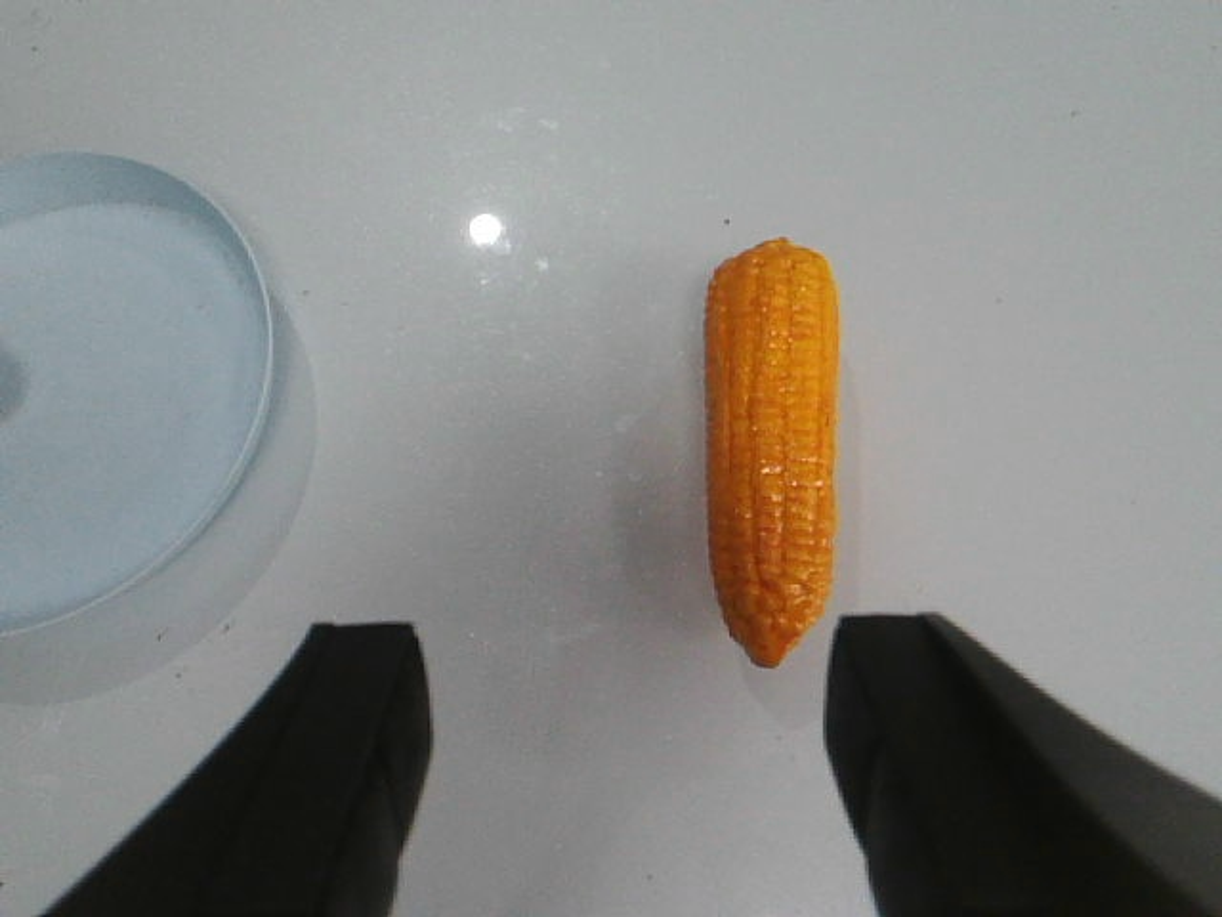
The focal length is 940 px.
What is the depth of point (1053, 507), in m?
0.31
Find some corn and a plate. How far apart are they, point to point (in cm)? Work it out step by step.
Corn: pixel (770, 319), depth ≈ 29.4 cm
Plate: pixel (134, 295), depth ≈ 36.6 cm
Offset across the image ≈ 23.4 cm
Depth offset = 36.6 - 29.4 = 7.2 cm
Straight-line distance = sqrt(offset across the image^2 + depth offset^2) = sqrt(23.4^2 + 7.2^2) = 24.5 cm
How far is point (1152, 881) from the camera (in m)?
0.07
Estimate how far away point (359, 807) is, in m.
0.08
